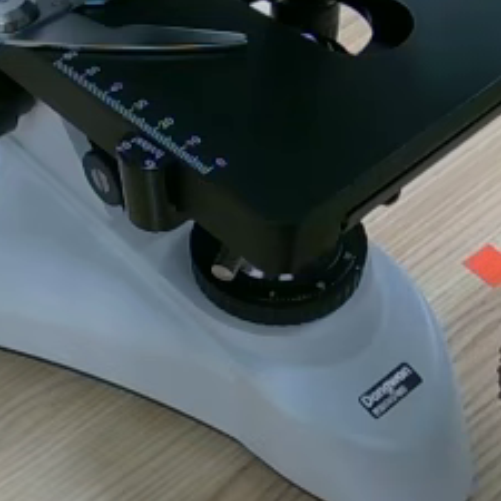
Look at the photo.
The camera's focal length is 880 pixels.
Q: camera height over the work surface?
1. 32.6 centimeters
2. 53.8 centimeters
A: 1
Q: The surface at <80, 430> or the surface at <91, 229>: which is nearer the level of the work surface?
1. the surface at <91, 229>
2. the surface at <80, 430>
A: 2
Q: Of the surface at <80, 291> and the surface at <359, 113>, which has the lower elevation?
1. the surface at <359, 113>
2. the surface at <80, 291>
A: 2
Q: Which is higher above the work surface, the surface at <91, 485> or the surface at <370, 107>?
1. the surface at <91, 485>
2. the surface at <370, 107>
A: 2
